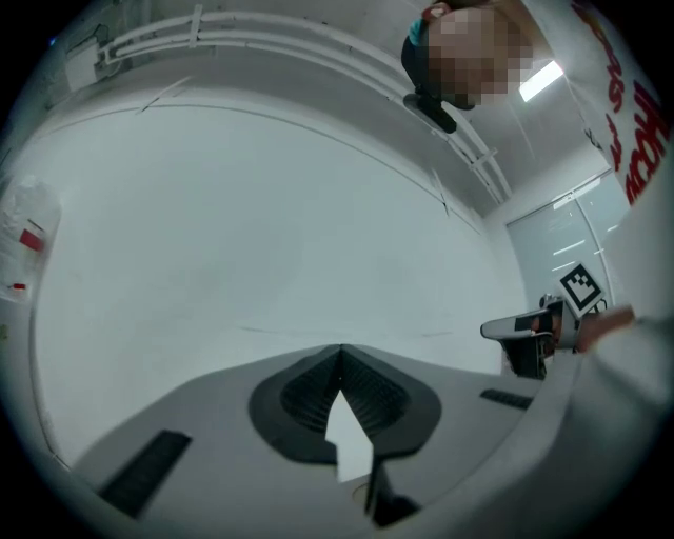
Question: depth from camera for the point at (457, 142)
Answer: Close to 91.6 cm.

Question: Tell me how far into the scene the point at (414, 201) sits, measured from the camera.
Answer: 83.4 cm, roughly.

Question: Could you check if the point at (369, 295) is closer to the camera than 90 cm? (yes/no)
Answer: yes

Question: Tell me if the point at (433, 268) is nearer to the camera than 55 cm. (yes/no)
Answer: no

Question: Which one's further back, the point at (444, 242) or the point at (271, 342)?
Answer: The point at (444, 242), by depth.

